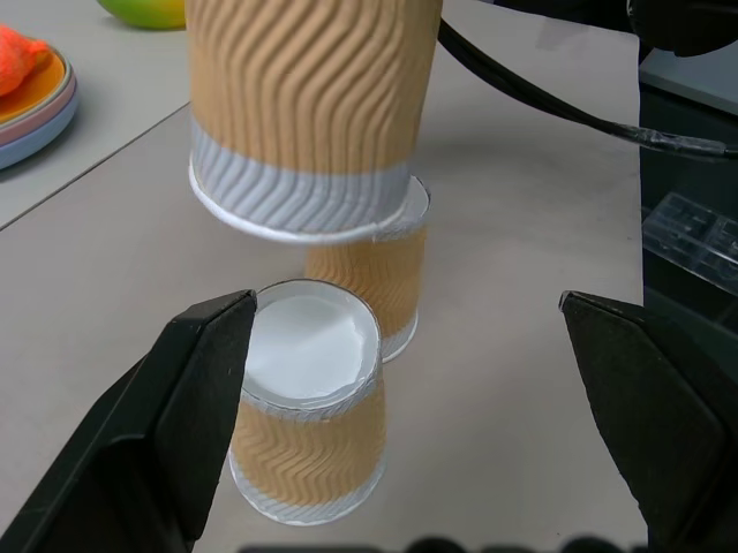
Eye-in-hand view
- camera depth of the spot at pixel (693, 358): 6.8 centimetres
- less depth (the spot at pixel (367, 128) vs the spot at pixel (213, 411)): The spot at pixel (213, 411)
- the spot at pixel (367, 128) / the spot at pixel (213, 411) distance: 7.1 centimetres
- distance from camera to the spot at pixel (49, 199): 30.5 centimetres
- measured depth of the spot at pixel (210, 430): 7.6 centimetres
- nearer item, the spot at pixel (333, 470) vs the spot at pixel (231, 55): The spot at pixel (231, 55)
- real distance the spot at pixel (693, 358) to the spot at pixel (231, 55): 10.2 centimetres
